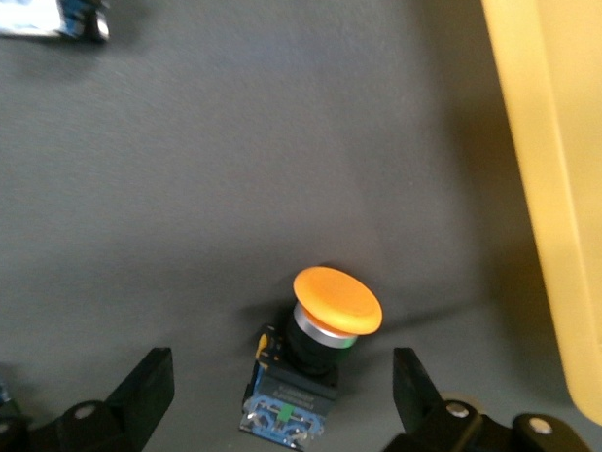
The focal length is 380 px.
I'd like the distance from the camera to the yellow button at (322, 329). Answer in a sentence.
Seen from the camera, the yellow button at (322, 329) lies at a depth of 15.3 cm.
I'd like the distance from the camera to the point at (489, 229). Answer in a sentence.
Seen from the camera, the point at (489, 229) lies at a depth of 16.6 cm.
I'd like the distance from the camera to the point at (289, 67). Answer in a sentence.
Seen from the camera, the point at (289, 67) lies at a depth of 14.9 cm.
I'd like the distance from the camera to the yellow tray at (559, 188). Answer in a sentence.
Seen from the camera, the yellow tray at (559, 188) lies at a depth of 12.8 cm.
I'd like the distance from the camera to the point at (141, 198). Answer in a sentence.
Seen from the camera, the point at (141, 198) lies at a depth of 16.5 cm.
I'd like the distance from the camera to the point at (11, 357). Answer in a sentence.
Seen from the camera, the point at (11, 357) lies at a depth of 19.1 cm.
